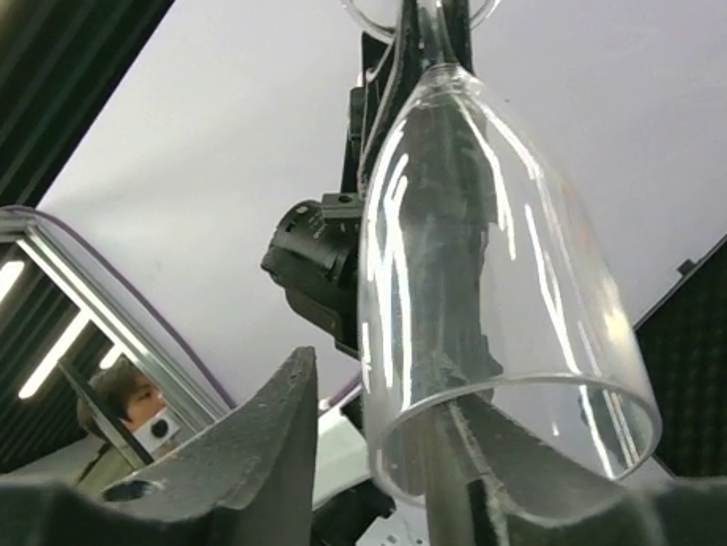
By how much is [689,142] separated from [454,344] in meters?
0.698

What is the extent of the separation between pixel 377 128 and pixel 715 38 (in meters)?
0.605

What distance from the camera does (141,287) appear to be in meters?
0.926

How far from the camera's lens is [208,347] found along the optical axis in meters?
0.906

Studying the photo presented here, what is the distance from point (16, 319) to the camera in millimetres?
3484

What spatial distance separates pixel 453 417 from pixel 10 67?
8.393ft

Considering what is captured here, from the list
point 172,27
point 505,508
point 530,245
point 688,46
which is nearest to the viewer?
point 505,508

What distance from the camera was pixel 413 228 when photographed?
15.2 centimetres

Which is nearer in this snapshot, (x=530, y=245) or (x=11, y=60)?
(x=530, y=245)

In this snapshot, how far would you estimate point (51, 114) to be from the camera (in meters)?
2.584

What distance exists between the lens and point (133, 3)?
2.485 meters

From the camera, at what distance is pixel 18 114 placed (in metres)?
2.453

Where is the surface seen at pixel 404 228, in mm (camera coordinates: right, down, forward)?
(9, -10, 154)

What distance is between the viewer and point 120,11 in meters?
2.457

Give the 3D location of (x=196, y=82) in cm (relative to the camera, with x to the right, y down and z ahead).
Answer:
(-21.2, -24.1, 87.0)

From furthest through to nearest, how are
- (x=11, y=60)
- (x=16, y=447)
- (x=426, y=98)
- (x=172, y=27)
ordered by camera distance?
(x=16, y=447), (x=11, y=60), (x=172, y=27), (x=426, y=98)

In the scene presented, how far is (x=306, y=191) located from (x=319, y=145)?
0.058 metres

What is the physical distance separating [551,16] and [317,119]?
0.955ft

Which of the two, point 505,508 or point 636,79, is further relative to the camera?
point 636,79

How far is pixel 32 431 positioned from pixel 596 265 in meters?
5.012

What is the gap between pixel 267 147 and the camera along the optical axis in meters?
0.852

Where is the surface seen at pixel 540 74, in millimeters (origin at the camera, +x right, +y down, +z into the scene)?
(198, -221, 760)

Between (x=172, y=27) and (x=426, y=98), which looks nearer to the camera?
(x=426, y=98)
